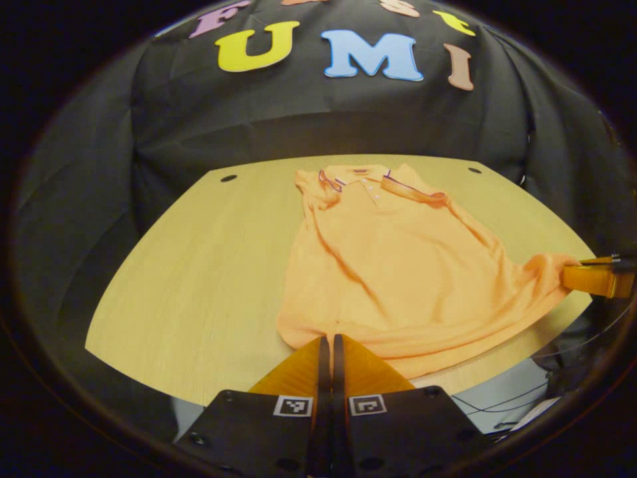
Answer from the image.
sensor-to-spot at pixel <436, 248> distance (m): 0.286
sensor-to-spot at pixel <208, 145> distance (m): 0.711
sensor-to-spot at pixel <272, 245> distance (m): 0.330
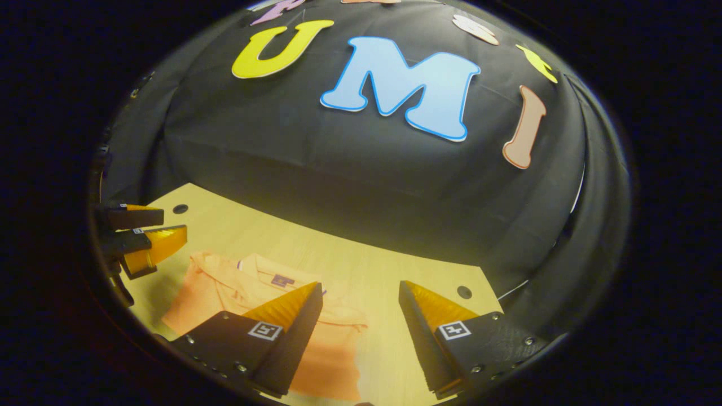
sensor-to-spot at pixel <328, 240> distance (m): 0.442
sensor-to-spot at pixel <482, 151> distance (m): 0.358
sensor-to-spot at pixel <274, 98> distance (m): 0.337
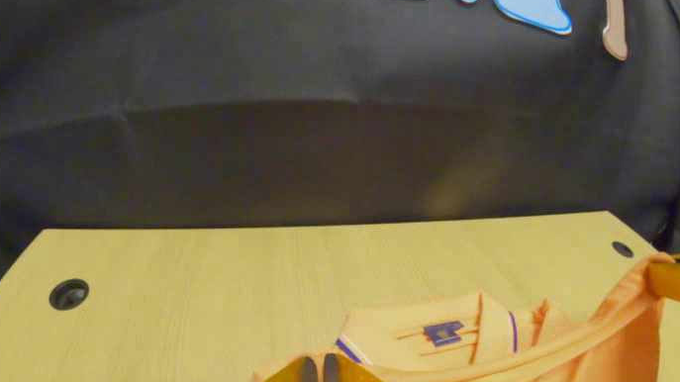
sensor-to-spot at pixel <561, 116> distance (m): 0.450
sensor-to-spot at pixel <415, 100> distance (m): 0.397
sensor-to-spot at pixel <467, 49> distance (m): 0.380
